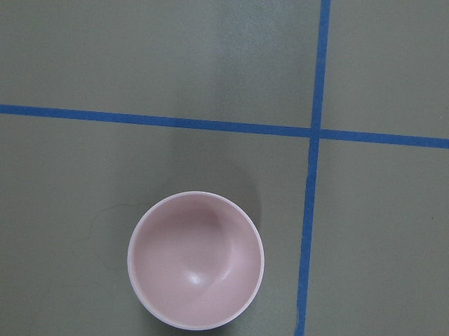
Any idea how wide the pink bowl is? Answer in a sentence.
It measures about 12.2cm.
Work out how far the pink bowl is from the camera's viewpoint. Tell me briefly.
34.6cm.
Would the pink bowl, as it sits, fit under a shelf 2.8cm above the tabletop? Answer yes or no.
no
